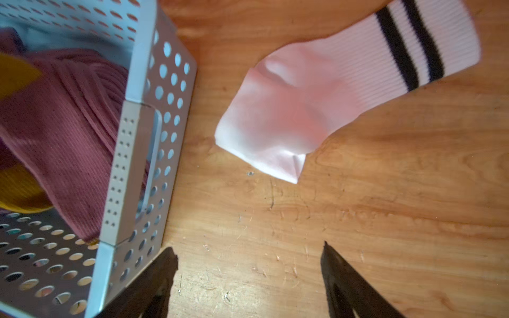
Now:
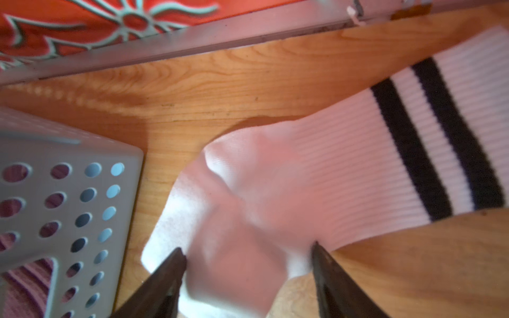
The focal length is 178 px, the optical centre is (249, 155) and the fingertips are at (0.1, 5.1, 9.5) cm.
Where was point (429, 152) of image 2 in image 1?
[407, 49]
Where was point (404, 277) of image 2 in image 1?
[383, 129]
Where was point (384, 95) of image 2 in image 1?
[383, 17]
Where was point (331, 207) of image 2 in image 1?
[351, 89]
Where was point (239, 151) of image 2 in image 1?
[292, 59]
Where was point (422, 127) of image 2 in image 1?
[404, 35]
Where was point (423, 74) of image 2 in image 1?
[405, 1]
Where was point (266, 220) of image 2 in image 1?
[314, 100]
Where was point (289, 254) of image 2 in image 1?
[330, 119]
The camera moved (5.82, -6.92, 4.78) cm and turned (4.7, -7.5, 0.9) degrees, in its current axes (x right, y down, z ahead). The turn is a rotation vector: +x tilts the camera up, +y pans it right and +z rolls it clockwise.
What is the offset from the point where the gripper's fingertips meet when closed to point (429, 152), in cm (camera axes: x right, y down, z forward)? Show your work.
Match in image 1: (407, 49)
Lens distortion: small, but non-square pixels can throw off triangulation
Depth ≈ 8.7 cm
Right of the camera = (x - centre x) × depth / focal length = (429 - 249) × 8.7 / 178 = 8.8 cm
Down from the camera = (y - centre y) × depth / focal length = (152 - 155) × 8.7 / 178 = -0.1 cm
From the fingertips = (right, down, depth) - fingertips = (8.8, -0.1, 8.7) - (0.1, 5.1, 9.5) = (8.7, -5.2, -0.8) cm
Between the fingers? no
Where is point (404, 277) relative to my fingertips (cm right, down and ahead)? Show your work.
Match in image 1: (383, 129)
Lens distortion: small, but non-square pixels can throw off triangulation
Depth ≈ 9.2 cm
Right of the camera ≈ 8.0 cm
Down from the camera ≈ 5.9 cm
From the fingertips = (right, down, depth) - fingertips = (8.0, 5.9, 9.2) - (0.1, 5.1, 9.5) = (7.9, 0.8, -0.3) cm
Between the fingers? no
